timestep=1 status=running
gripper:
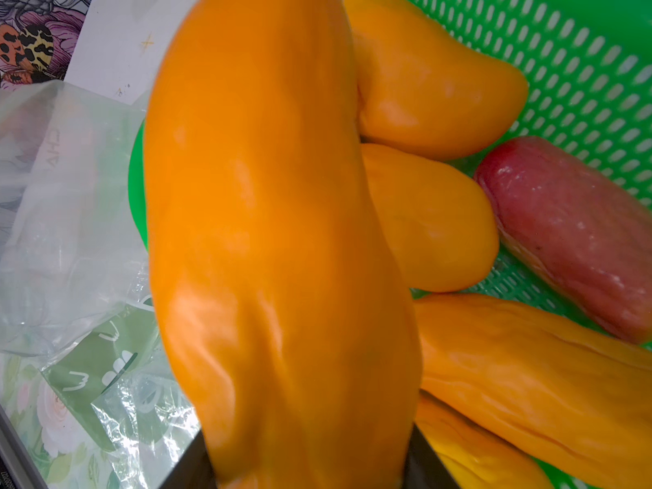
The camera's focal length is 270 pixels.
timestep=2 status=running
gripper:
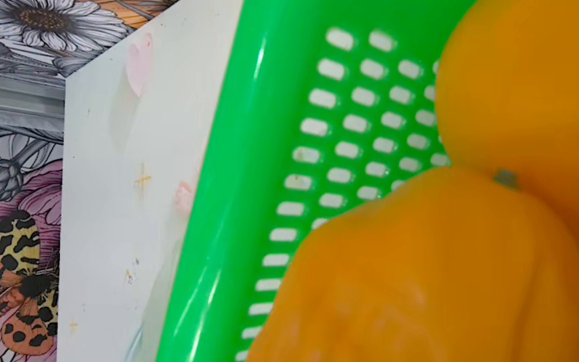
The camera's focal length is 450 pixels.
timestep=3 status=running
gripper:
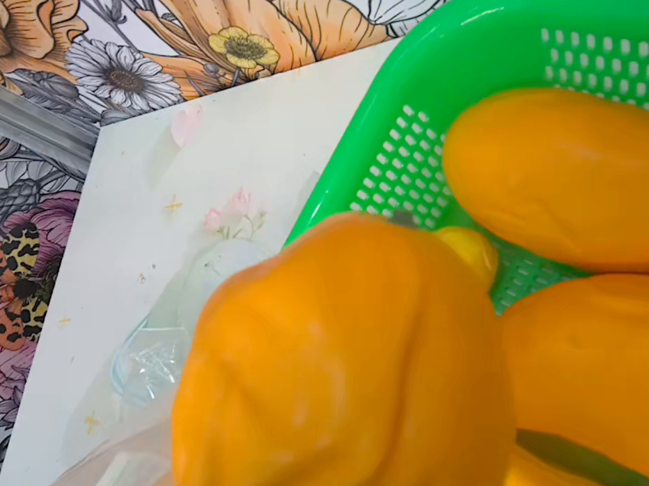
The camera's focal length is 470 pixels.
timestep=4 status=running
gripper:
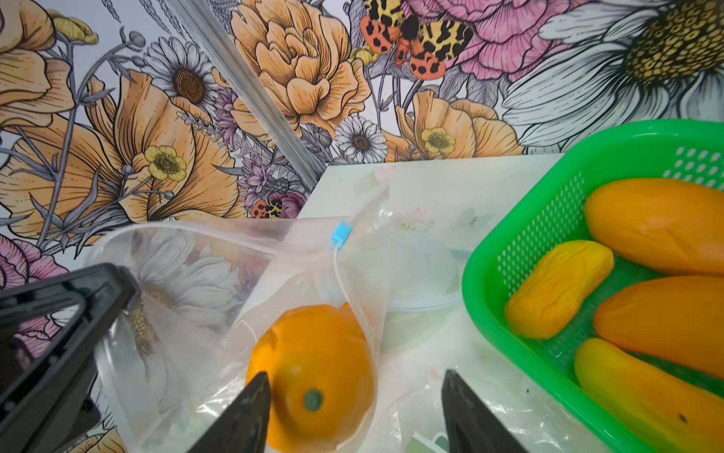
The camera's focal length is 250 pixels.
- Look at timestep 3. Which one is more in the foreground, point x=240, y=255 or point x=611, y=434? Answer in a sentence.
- The nearer to the camera, of point x=240, y=255 and point x=611, y=434, is point x=611, y=434.
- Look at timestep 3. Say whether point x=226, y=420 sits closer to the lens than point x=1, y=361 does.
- yep
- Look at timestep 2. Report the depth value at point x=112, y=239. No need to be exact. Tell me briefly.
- The z-distance from the camera to point x=112, y=239 is 43 centimeters.
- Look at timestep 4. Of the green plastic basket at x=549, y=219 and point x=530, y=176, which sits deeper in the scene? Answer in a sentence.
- Comparing the green plastic basket at x=549, y=219 with point x=530, y=176, the object at greater depth is point x=530, y=176.
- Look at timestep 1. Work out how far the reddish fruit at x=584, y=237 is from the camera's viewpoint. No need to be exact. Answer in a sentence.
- The reddish fruit at x=584, y=237 is at a depth of 15 centimeters.
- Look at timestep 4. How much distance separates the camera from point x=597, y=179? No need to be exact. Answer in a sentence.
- Seen from the camera, point x=597, y=179 lies at a depth of 29 centimeters.
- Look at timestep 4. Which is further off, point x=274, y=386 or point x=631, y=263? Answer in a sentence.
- Comparing how far point x=274, y=386 and point x=631, y=263 are from the camera, the farther is point x=631, y=263.
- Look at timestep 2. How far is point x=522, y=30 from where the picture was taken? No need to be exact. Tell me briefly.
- The z-distance from the camera to point x=522, y=30 is 9 centimeters.
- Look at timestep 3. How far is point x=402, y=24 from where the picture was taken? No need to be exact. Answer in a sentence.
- Seen from the camera, point x=402, y=24 lies at a depth of 39 centimeters.
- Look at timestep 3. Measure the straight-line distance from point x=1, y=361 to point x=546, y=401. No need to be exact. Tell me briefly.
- As the crow flies, point x=1, y=361 to point x=546, y=401 is 62 centimeters.
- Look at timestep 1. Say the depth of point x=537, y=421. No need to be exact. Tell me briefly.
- From the lens, point x=537, y=421 is about 13 centimeters away.
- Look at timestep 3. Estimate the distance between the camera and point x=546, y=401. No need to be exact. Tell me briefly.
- The z-distance from the camera to point x=546, y=401 is 21 centimeters.
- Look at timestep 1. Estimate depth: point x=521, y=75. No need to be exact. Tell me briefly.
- The distance between the lens and point x=521, y=75 is 17 centimeters.
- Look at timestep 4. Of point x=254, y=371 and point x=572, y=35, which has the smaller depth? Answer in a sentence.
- For point x=254, y=371 versus point x=572, y=35, closer to the camera is point x=254, y=371.
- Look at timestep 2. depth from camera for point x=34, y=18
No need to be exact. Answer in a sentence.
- From where the picture was taken, point x=34, y=18 is about 43 centimeters away.
